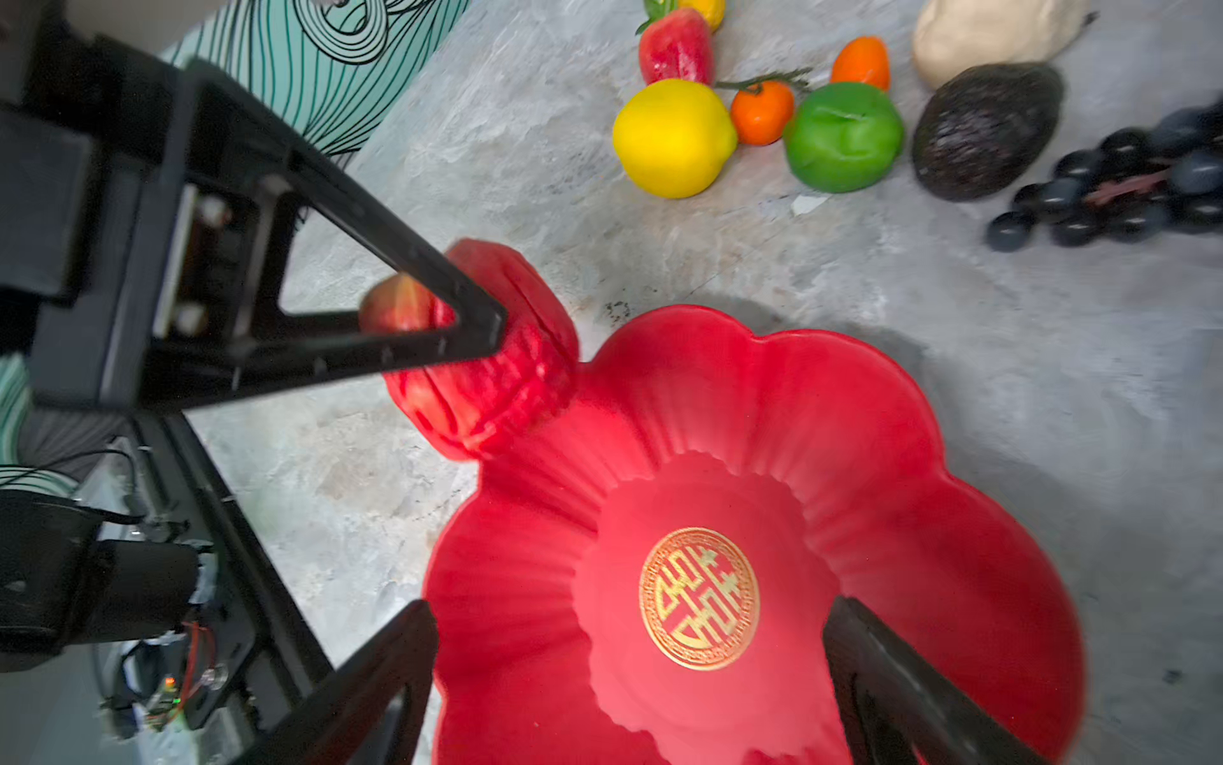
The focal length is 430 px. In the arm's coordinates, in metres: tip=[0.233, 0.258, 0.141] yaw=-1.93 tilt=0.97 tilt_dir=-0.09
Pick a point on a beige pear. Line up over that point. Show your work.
Beige pear: at (970, 33)
Going straight down, the gripper lands at: (724, 609)
Offset right in the image ≈ 0.160 m
Offset up in the image ≈ 0.250 m
Image right, in the arm's axes = (cos(yaw), sin(yaw)) = (cos(-1.93), sin(-1.93)) = (-0.352, -0.936)
Image up, in the arm's axes = (-sin(yaw), cos(yaw)) = (0.936, -0.352)
Move = offset right · image right + offset up · image up = 0.160 · (-0.352, -0.936) + 0.250 · (0.936, -0.352) = (0.178, -0.238) m
Target = tip + move = (0.233, 0.258) + (0.178, -0.238) = (0.411, 0.020) m
Distance to move = √(0.178² + (-0.238)²) = 0.297 m
Lined up to begin with (within 0.02 m)? 0.297 ≥ 0.02, so no
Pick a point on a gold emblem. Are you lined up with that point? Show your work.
Gold emblem: at (698, 593)
Going straight down, the gripper lands at: (724, 609)
Offset right in the image ≈ -0.012 m
Offset up in the image ≈ 0.006 m
Image right, in the arm's axes = (cos(yaw), sin(yaw)) = (cos(-1.93), sin(-1.93)) = (-0.352, -0.936)
Image up, in the arm's axes = (-sin(yaw), cos(yaw)) = (0.936, -0.352)
Move = offset right · image right + offset up · image up = -0.012 · (-0.352, -0.936) + 0.006 · (0.936, -0.352) = (0.010, 0.009) m
Target = tip + move = (0.233, 0.258) + (0.010, 0.009) = (0.243, 0.267) m
Distance to move = √(0.010² + 0.009²) = 0.013 m
Lined up (within 0.02 m)? 0.013 < 0.02, so yes
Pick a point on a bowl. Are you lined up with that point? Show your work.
Bowl: at (736, 484)
Going straight down, the gripper lands at: (724, 609)
Offset right in the image ≈ 0.012 m
Offset up in the image ≈ 0.055 m
Image right, in the arm's axes = (cos(yaw), sin(yaw)) = (cos(-1.93), sin(-1.93)) = (-0.352, -0.936)
Image up, in the arm's axes = (-sin(yaw), cos(yaw)) = (0.936, -0.352)
Move = offset right · image right + offset up · image up = 0.012 · (-0.352, -0.936) + 0.055 · (0.936, -0.352) = (0.047, -0.031) m
Target = tip + move = (0.233, 0.258) + (0.047, -0.031) = (0.280, 0.227) m
Distance to move = √(0.047² + (-0.031)²) = 0.056 m
Lined up (within 0.02 m)? 0.056 ≥ 0.02, so no
